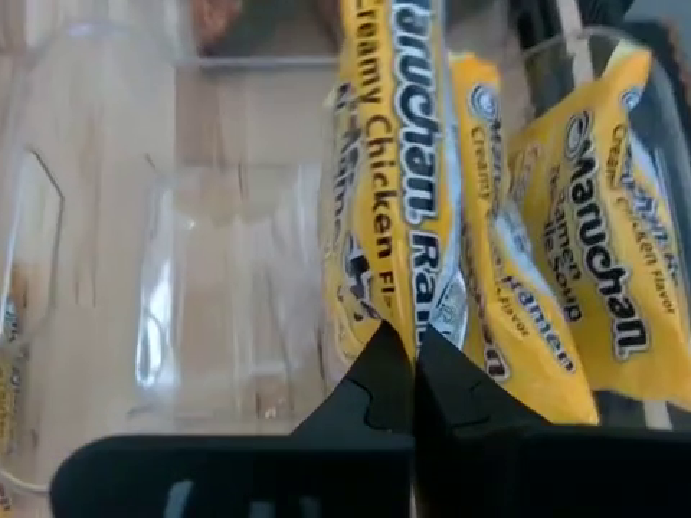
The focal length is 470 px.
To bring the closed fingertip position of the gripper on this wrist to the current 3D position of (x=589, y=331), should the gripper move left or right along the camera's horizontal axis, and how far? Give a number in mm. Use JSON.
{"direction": "right", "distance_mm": 83}

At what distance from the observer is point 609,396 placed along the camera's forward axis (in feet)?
0.56

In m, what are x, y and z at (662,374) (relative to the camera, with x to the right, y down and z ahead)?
(0.108, 0.040, 0.156)

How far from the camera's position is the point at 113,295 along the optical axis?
262 mm

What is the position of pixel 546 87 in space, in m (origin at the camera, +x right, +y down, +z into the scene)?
(0.129, -0.111, 0.297)

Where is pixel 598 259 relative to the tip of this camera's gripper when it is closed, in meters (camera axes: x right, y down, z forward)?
(0.084, -0.019, 0.065)

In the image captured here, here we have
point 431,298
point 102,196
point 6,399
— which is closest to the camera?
point 431,298

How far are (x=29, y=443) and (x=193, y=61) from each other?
0.24 metres

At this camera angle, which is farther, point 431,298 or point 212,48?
point 212,48

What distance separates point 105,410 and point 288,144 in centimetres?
18.3

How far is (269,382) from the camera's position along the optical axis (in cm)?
25.5

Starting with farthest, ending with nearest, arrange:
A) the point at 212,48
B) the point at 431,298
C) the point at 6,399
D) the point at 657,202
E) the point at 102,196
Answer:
the point at 212,48 > the point at 102,196 > the point at 6,399 > the point at 657,202 > the point at 431,298

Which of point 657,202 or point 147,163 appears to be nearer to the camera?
point 657,202

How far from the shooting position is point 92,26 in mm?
303

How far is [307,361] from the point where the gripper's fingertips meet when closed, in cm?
15.7

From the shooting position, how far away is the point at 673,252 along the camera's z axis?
16.3cm

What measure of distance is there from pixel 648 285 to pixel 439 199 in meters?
0.11

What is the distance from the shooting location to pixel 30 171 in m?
0.28

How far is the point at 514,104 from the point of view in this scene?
11.90 inches

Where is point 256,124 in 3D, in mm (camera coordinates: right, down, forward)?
(-55, -84, 292)

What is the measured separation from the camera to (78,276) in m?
0.26

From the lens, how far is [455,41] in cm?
30.5

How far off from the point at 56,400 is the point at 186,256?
0.10 metres

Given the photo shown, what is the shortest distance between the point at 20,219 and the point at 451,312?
27.4 cm

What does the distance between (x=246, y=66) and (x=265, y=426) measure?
222 mm

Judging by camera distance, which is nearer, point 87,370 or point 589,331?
point 589,331

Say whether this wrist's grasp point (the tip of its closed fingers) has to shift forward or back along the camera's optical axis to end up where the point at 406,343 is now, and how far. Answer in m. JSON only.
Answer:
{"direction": "back", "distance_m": 0.020}
